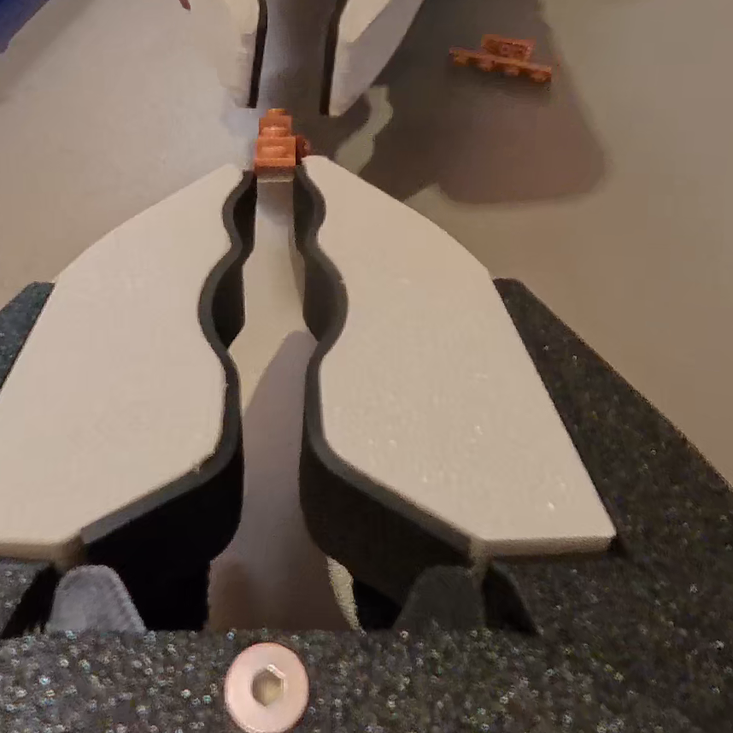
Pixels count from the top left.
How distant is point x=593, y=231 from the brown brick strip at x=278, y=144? The distance is about 9.8 centimetres.
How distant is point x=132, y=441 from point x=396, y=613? The distance is about 9.9 centimetres.
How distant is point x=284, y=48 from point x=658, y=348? The distance is about 14.8 centimetres.
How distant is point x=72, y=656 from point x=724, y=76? The distance is about 22.8 centimetres.
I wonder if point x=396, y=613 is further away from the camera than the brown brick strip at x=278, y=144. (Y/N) Y
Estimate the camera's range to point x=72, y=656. Depth: 5.5 centimetres.
